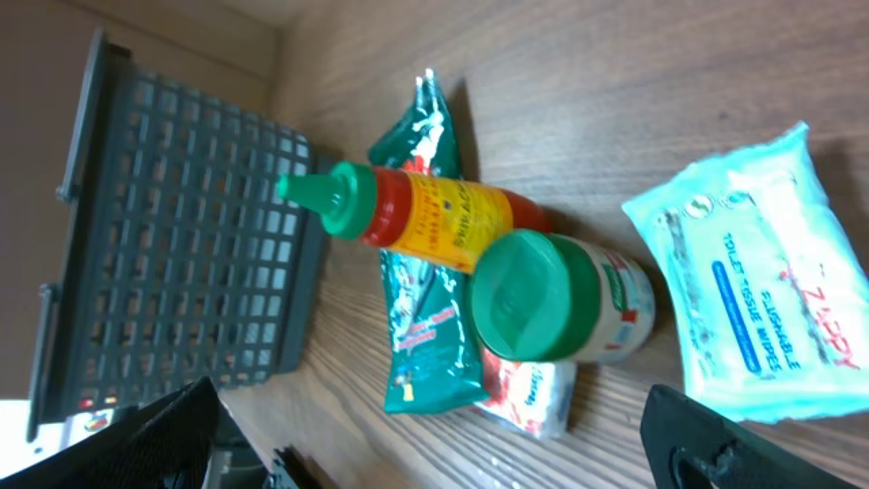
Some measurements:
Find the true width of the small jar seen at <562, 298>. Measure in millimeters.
58 mm

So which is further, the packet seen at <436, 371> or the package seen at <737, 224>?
the packet

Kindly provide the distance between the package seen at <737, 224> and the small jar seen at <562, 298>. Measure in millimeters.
84 mm

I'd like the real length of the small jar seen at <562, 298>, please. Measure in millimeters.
97 mm

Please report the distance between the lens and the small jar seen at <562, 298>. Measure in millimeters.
198 mm

